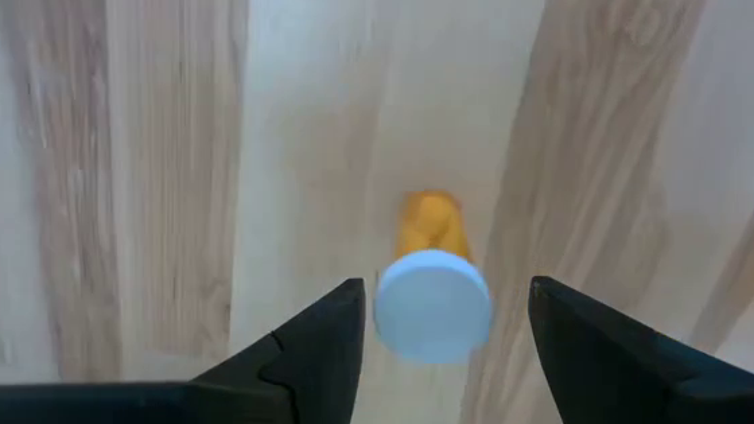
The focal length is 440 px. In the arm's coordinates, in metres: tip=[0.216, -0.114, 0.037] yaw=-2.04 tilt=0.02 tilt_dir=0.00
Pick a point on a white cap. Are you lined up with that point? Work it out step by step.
White cap: at (434, 304)
Going straight down, the gripper lands at: (446, 298)
Gap right in the image ≈ -0.004 m
Gap up in the image ≈ 0.005 m
Image right, in the arm's axes = (cos(yaw), sin(yaw)) = (cos(-2.04), sin(-2.04)) = (-0.452, -0.892)
Image up, in the arm's axes = (-sin(yaw), cos(yaw)) = (0.892, -0.452)
Move = gap right * image right + gap up * image up = -0.004 * (-0.452, -0.892) + 0.005 * (0.892, -0.452) = (0.006, 0.001) m
Goal = tip + move = (0.216, -0.114) + (0.006, 0.001) = (0.222, -0.113) m
Length of the move = sqrt(0.006^2 + 0.001^2) = 0.006 m
Lined up (within 0.02 m)? 0.006 < 0.02, so yes
